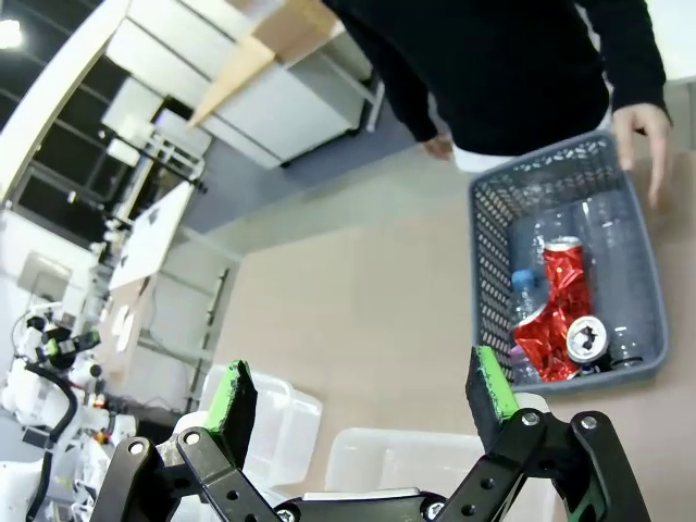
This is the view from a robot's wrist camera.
[request] between the spot at pixel (309, 154) and the spot at pixel (636, 338) which is further from camera
[reply] When the spot at pixel (309, 154) and the spot at pixel (636, 338) are compared by camera distance, the farther is the spot at pixel (309, 154).
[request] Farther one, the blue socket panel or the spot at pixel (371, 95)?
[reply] I'd need a view that shows the blue socket panel, and this one doesn't.
